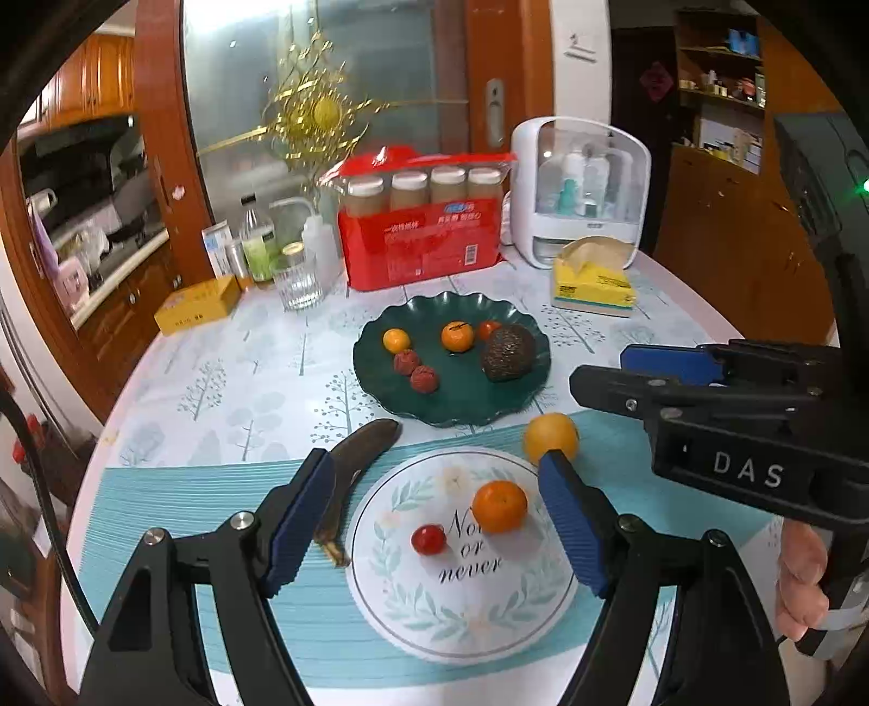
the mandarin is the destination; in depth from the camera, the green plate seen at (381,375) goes closer
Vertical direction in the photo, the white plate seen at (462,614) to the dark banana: up.
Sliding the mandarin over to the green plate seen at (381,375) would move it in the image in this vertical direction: up.
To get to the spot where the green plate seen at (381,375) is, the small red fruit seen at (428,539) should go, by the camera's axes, 5.7 centimetres left, 12.5 centimetres up and 15.3 centimetres forward.
